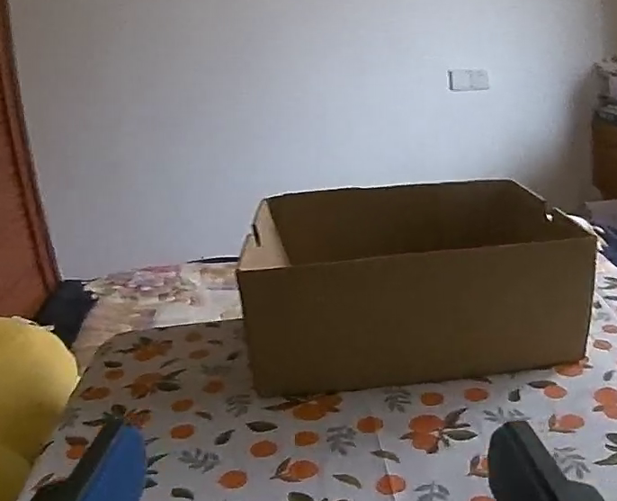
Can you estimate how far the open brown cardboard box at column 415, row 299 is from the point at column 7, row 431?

0.52 metres

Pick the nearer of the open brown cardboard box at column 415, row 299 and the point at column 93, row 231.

The open brown cardboard box at column 415, row 299

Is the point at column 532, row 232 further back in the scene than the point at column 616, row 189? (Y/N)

N

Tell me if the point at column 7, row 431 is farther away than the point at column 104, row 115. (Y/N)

N

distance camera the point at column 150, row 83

2.11 metres

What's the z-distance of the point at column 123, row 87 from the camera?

2.11 metres

